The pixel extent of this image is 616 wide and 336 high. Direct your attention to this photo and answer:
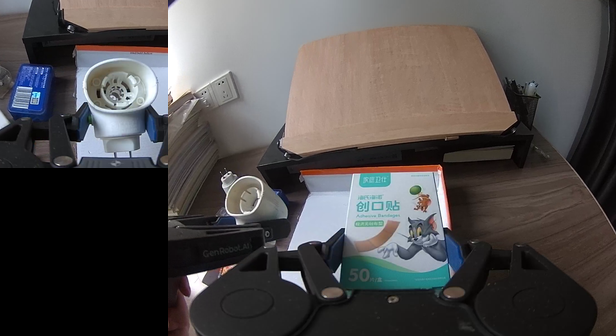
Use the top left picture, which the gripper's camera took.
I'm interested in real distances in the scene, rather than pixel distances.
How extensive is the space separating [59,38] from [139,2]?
5.77 inches

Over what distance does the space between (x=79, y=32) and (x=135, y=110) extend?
175 mm

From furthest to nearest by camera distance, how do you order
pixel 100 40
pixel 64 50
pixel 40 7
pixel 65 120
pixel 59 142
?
1. pixel 64 50
2. pixel 40 7
3. pixel 100 40
4. pixel 65 120
5. pixel 59 142

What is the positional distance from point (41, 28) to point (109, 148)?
215 mm

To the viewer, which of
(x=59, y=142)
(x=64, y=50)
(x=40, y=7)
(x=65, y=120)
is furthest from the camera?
(x=64, y=50)

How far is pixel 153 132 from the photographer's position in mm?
102

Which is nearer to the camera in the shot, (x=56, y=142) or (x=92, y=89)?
(x=56, y=142)

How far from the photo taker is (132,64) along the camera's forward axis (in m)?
0.126

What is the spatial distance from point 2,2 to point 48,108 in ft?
1.132

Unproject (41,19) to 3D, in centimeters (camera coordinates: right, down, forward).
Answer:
(-7.6, -10.8, 28.8)

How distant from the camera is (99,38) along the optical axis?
0.267m

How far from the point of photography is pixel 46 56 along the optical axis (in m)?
0.341

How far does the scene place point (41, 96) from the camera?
0.829 ft

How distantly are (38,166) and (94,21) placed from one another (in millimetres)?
224

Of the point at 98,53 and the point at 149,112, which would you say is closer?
the point at 149,112

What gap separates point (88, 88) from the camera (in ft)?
0.400

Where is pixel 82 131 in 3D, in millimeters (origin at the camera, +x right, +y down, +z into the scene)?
(-1, 32, 119)

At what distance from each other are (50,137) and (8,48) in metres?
0.325

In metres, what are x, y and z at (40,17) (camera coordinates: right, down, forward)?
(-0.079, -0.112, 0.292)

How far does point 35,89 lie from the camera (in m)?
0.259

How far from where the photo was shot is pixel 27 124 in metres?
0.094

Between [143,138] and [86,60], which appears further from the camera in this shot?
[86,60]

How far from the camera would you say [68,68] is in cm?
32.4
